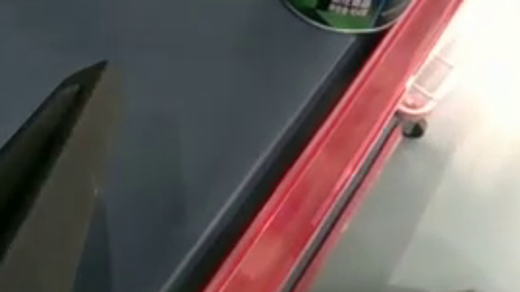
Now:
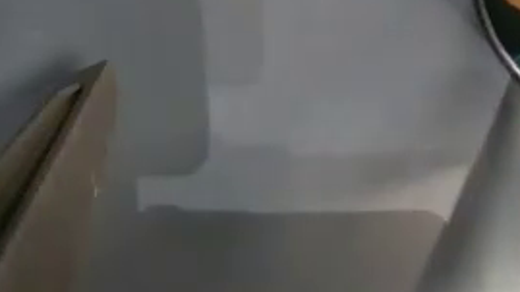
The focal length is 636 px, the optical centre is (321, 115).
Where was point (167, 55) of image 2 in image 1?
out of view
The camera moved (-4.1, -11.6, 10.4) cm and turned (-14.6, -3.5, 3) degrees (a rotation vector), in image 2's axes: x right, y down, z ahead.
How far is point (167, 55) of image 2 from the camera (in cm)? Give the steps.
In image 1: out of view, so can't triangulate
Estimated depth ≈ 14.4 cm
